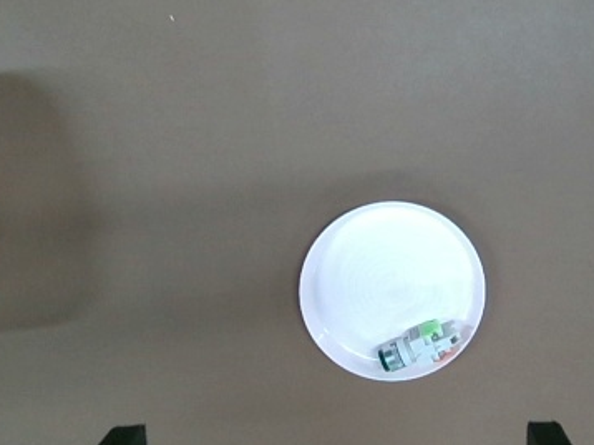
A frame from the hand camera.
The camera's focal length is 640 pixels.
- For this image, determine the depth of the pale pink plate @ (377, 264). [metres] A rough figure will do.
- The depth is 0.64 m.
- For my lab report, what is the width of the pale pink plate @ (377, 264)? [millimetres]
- My estimate is 184 mm.
